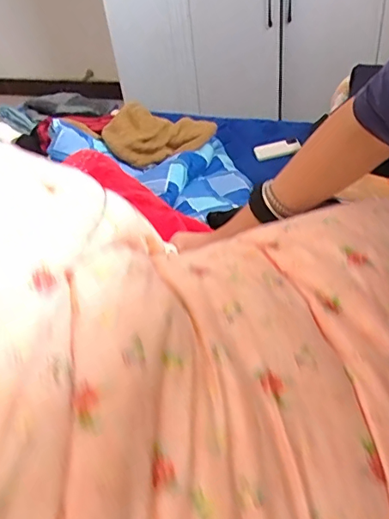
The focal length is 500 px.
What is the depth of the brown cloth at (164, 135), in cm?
151.0
